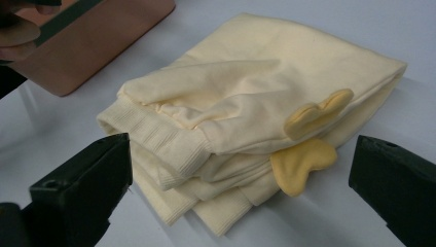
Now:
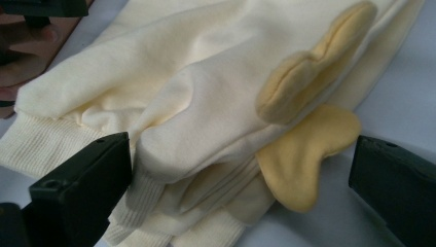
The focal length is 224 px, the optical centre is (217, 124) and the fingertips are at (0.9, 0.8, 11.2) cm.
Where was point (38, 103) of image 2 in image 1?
[138, 92]
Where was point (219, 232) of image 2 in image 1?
[233, 206]
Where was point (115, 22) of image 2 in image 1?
[186, 55]
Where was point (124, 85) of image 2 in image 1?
[190, 95]
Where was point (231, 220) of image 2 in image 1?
[244, 199]
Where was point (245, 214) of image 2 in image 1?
[255, 196]
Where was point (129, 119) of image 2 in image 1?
[193, 114]
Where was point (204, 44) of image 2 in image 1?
[247, 84]
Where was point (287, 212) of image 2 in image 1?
[280, 204]
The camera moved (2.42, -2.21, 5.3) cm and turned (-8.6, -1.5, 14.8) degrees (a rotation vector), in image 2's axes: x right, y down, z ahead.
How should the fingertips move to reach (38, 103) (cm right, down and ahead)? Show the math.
Match in image 1: (138, 92)
Lens distortion: small
Without the rotation = (138, 92) rotated by (8.6, 1.5, -14.8) degrees = (133, 79)
Shift in x = 133 - 38 = 95 px
Pixels from centre = 133 - 217 = -84 px
Depth = (focal length * move right - pixels from centre * move ahead) / shift = (224 * 2.42 - (-84) * 5.3) / 95 = (542.08 - (-445.2)) / 95 = 987.28 / 95 = 10.4 cm
Right of the camera = (x - centre x) * depth / focal length = (38 - 217) * 10.4 / 224 = -8.3 cm
Down from the camera = (y - centre y) * depth / focal length = (103 - 124) * 10.4 / 224 = -1.0 cm
Offset = (right, down, depth) - fingertips = (-8.3, -1.0, 10.4) - (0.9, 0.8, 11.2) = (-9.2, -1.8, -0.8) cm
Would closing now pinch that exact spot? no
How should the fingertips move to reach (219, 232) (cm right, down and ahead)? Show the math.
Match in image 1: (233, 206)
Lens distortion: small
Without the rotation = (233, 206) rotated by (8.6, 1.5, -14.8) degrees = (254, 163)
Shift in y = 163 - 232 = -69 px
Pixels from centre = 163 - 124 = 39 px
Depth = (focal length * move down - pixels from centre * move ahead) / shift = (224 * (-2.21) - 39 * 5.3) / (-69) = (-495.04 - 206.7) / (-69) = -701.74 / (-69) = 10.2 cm
Right of the camera = (x - centre x) * depth / focal length = (219 - 217) * 10.2 / 224 = 0.1 cm
Down from the camera = (y - centre y) * depth / focal length = (232 - 124) * 10.2 / 224 = 4.9 cm
Offset = (right, down, depth) - fingertips = (0.1, 4.9, 10.2) - (0.9, 0.8, 11.2) = (-0.8, 4.1, -1.0) cm
Would closing now pinch that exact spot? no
